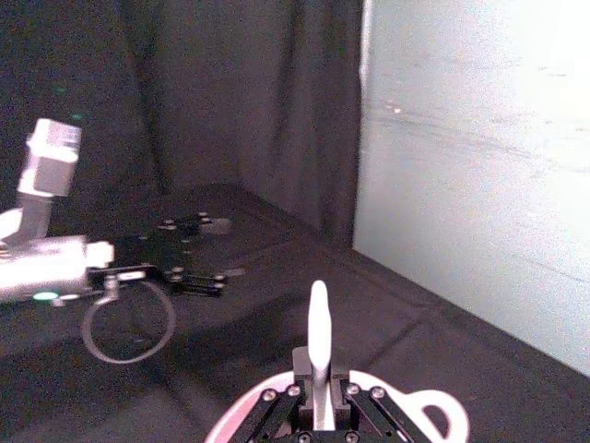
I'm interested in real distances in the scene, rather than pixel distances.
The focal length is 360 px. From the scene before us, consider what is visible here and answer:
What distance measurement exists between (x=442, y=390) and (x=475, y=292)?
49.2 centimetres

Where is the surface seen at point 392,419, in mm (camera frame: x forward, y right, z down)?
(114, 31, 63)

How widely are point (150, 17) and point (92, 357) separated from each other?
1.977 ft

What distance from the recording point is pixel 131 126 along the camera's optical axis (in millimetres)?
739

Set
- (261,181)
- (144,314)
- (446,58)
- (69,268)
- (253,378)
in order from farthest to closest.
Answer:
(261,181) > (446,58) > (144,314) > (253,378) > (69,268)

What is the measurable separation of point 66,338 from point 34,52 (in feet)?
1.61

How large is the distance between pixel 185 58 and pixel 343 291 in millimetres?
565

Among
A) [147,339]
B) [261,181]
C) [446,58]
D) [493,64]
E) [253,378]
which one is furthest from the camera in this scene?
[261,181]

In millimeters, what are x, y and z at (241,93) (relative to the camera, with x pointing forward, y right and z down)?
(818, -120, -290)

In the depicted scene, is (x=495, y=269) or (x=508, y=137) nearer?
(x=508, y=137)

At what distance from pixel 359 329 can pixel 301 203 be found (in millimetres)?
562

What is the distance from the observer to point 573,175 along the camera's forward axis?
599 millimetres

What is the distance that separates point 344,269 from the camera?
56.6 cm

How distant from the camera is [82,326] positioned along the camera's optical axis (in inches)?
17.71

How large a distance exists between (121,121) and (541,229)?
0.83m

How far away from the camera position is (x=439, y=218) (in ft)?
2.68

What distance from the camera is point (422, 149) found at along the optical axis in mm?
799

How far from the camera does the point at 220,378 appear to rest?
0.38m

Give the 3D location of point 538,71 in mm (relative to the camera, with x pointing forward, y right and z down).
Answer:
(594, 404, -249)

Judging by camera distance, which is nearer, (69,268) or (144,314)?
(69,268)

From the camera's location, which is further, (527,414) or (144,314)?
(144,314)

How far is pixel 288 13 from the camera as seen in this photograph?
772 millimetres

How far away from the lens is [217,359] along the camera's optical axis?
1.333 feet
